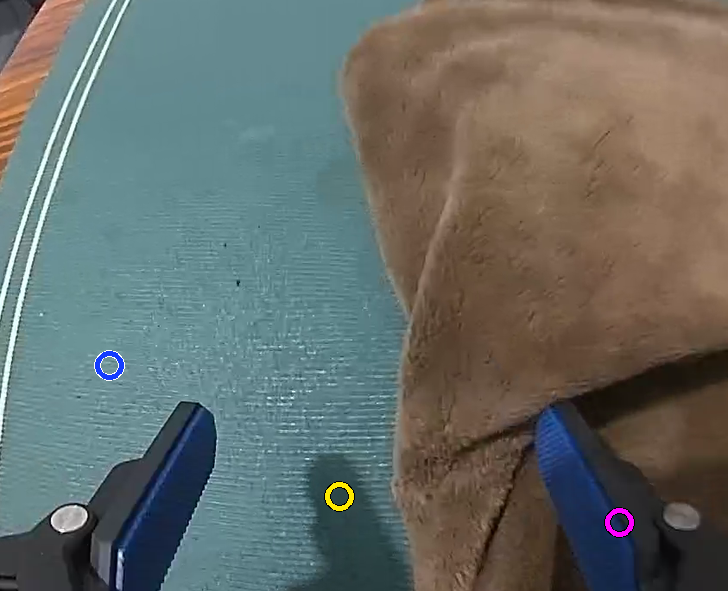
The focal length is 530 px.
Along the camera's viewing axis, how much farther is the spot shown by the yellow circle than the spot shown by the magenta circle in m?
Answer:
0.080
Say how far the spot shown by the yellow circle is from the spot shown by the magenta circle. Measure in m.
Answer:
0.096
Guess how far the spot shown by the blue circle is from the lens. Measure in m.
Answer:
0.175
